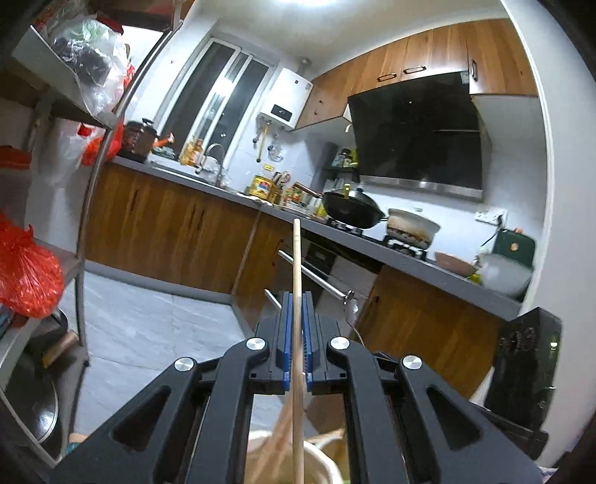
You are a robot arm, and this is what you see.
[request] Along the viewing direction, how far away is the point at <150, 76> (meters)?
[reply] 1.162 m
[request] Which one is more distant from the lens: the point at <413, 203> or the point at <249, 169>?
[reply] The point at <249, 169>
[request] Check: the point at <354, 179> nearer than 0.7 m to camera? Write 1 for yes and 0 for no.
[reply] 0
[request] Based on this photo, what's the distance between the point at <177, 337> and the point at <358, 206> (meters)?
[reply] 1.150 m
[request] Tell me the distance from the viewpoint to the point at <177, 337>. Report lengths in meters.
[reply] 1.024 m
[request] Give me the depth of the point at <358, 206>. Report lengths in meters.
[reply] 1.079 m
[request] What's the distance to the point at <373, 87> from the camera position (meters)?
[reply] 1.108 m
